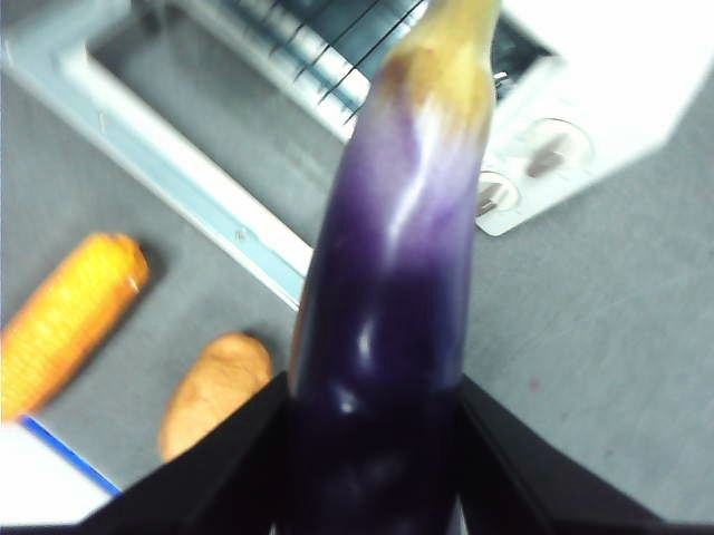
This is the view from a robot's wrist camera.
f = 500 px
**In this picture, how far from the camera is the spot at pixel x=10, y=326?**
~33.2 centimeters.

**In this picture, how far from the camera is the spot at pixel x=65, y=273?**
~31.3 centimeters.

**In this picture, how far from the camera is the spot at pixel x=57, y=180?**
~36.3 centimeters.

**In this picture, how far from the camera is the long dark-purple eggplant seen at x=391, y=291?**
~8.1 centimeters.

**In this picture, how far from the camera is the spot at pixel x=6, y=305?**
~33.4 centimeters.

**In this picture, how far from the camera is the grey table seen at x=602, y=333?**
~46.7 centimeters.

